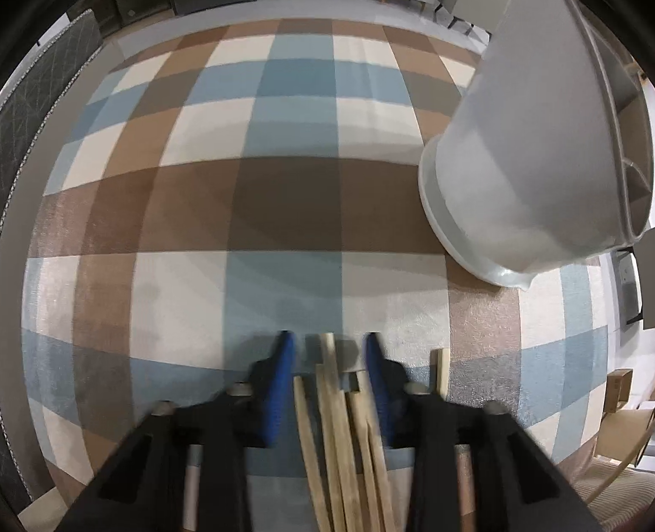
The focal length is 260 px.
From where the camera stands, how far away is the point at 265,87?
6.70 inches

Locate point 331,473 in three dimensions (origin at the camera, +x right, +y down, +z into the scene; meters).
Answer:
(0.002, 0.110, 0.107)

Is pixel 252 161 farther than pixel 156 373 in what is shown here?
Yes

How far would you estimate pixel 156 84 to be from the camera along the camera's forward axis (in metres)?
0.169

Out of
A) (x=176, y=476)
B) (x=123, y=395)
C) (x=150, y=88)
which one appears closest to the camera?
(x=176, y=476)

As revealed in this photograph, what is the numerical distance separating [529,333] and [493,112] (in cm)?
15.1

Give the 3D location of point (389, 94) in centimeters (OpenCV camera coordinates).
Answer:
(5.1, -14.2, 17.9)

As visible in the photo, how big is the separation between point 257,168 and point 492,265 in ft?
0.481

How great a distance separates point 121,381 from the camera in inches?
4.33

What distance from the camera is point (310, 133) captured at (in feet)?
0.524

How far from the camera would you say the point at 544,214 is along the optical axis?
0.227 feet

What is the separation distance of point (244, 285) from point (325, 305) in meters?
0.044

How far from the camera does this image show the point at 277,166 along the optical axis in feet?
0.496

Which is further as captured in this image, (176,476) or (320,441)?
(320,441)

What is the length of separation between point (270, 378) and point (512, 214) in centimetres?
11.1

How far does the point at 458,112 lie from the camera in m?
0.095

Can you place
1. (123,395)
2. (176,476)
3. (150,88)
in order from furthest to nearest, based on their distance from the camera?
(150,88) > (123,395) > (176,476)

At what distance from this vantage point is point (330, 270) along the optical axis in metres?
0.138

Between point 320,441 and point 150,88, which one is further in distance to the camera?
point 150,88

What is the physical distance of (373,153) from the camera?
0.160 m

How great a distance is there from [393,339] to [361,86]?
193mm

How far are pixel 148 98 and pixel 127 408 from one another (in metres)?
0.255

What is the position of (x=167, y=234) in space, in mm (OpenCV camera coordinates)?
(-95, -19, 135)
